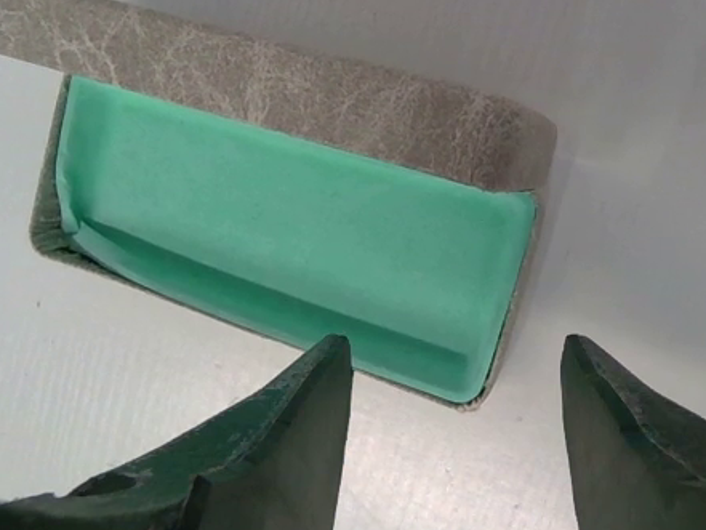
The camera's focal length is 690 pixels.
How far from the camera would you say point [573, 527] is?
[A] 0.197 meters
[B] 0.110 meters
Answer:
[A]
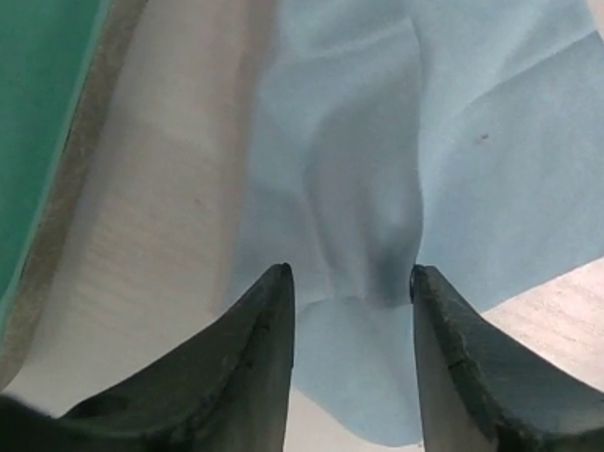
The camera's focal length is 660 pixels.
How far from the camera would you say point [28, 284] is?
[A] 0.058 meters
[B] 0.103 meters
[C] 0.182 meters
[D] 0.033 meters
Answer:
[C]
